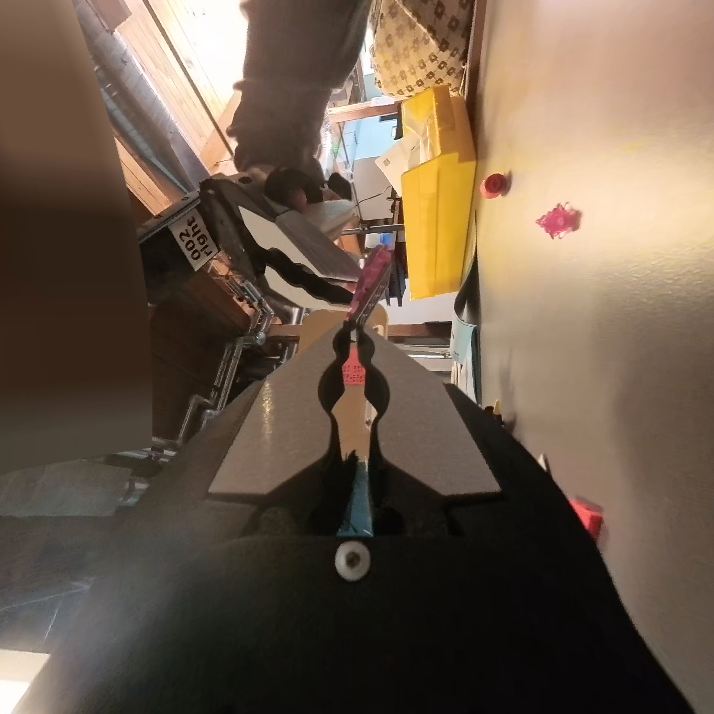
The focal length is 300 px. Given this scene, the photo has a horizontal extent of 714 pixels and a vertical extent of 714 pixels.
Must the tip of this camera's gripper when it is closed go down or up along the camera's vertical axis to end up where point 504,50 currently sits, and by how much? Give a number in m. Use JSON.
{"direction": "up", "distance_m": 0.244}

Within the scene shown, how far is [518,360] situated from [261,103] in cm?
28.9

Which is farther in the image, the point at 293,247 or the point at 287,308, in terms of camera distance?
the point at 287,308

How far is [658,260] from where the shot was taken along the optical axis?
0.07 metres

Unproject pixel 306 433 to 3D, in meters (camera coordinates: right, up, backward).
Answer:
(-0.013, -0.020, -0.078)

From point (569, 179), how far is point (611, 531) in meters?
0.13

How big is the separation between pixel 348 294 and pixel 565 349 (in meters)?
0.12

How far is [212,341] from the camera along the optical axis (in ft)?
10.91

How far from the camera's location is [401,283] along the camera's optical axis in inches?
107.49

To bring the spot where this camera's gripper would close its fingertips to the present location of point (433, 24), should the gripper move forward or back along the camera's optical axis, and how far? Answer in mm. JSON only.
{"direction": "forward", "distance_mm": 270}

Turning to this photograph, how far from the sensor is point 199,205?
232 millimetres

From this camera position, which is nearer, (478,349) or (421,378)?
(421,378)

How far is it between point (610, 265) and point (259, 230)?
182mm

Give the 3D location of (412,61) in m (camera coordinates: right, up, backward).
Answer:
(0.091, 0.485, -0.492)

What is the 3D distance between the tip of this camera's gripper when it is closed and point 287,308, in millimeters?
4025

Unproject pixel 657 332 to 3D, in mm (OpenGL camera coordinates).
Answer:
(70, 6, -70)

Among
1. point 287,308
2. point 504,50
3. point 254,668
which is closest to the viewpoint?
point 254,668

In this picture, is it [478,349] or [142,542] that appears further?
[478,349]

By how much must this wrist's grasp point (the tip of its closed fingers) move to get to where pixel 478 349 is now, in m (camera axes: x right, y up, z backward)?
(0.136, -0.007, -0.184)

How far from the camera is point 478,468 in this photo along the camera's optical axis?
0.07 m

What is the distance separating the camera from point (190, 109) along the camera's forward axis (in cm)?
341.7

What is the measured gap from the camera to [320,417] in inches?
3.27

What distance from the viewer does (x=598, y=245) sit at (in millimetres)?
97

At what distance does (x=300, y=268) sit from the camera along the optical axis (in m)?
0.22

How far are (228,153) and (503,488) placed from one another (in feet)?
14.44

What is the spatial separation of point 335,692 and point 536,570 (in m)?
0.04

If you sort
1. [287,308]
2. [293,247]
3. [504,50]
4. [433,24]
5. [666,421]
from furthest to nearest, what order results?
[287,308] > [433,24] > [504,50] > [293,247] > [666,421]
